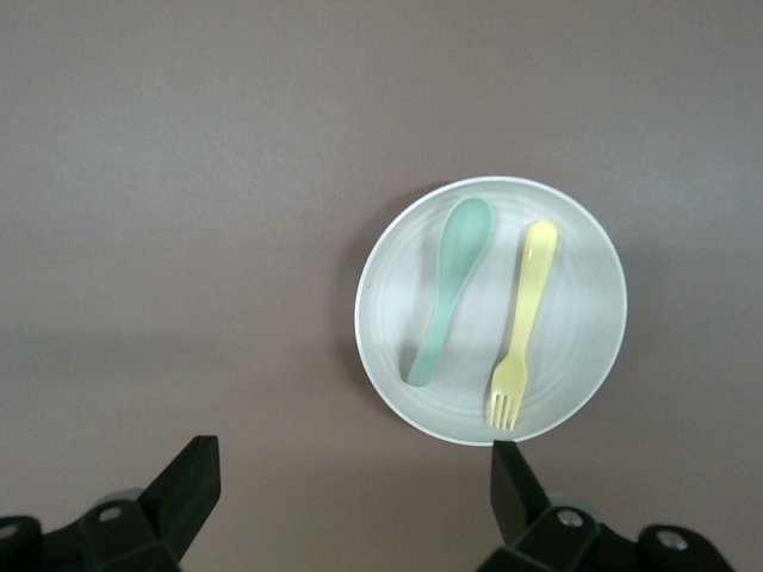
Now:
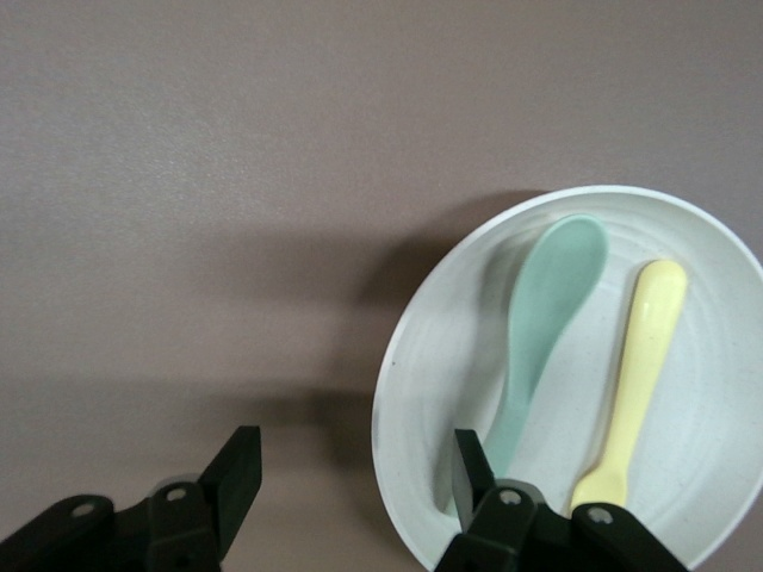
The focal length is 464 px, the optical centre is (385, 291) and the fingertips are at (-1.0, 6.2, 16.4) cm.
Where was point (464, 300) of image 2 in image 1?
[411, 251]
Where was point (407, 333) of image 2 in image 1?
[373, 269]
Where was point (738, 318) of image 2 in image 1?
[595, 256]
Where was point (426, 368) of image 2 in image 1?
[390, 291]
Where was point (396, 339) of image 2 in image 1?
[365, 272]
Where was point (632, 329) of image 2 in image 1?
[523, 265]
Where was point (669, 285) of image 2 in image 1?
[545, 237]
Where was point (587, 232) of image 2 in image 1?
[479, 206]
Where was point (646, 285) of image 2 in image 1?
[531, 237]
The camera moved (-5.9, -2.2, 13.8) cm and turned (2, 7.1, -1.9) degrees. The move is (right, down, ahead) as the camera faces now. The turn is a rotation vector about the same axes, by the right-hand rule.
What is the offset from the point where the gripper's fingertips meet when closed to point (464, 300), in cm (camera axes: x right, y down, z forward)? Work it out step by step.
Match in image 1: (411, 251)
Lens distortion: small
Corrected for the turn = (411, 251) rotated by (-2, -7.1, 1.9) degrees = (354, 267)
Disparity in x = 354 - 464 = -110 px
Pixels from centre = 354 - 385 = -31 px
Depth = (focal length × move right - pixels from centre × move ahead) / disparity = (464 × (-5.9) - (-31) × 13.8) / (-110) = (-2737.6 - (-427.8)) / (-110) = -2309.8 / (-110) = 21.0 cm
Right of the camera = (x - centre x) × depth / focal length = (464 - 385) × 21.0 / 464 = 3.6 cm
Down from the camera = (y - centre y) × depth / focal length = (300 - 291) × 21.0 / 464 = 0.4 cm
Offset = (right, down, depth) - fingertips = (3.6, 0.4, 21.0) - (-1.0, 6.2, 16.4) = (4.6, -5.8, 4.6) cm
Between the fingers? no
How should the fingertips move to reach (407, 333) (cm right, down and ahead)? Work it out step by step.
Match in image 1: (373, 269)
Lens distortion: small
Corrected for the turn = (373, 269) rotated by (-2, -7.1, 1.9) degrees = (316, 284)
Disparity in x = 316 - 407 = -91 px
Pixels from centre = 316 - 385 = -69 px
Depth = (focal length × move right - pixels from centre × move ahead) / disparity = (464 × (-5.9) - (-69) × 13.8) / (-91) = (-2737.6 - (-952.2)) / (-91) = -1785.4 / (-91) = 19.6 cm
Right of the camera = (x - centre x) × depth / focal length = (407 - 385) × 19.6 / 464 = 0.9 cm
Down from the camera = (y - centre y) × depth / focal length = (333 - 291) × 19.6 / 464 = 1.8 cm
Offset = (right, down, depth) - fingertips = (0.9, 1.8, 19.6) - (-1.0, 6.2, 16.4) = (1.9, -4.4, 3.2) cm
Between the fingers? no
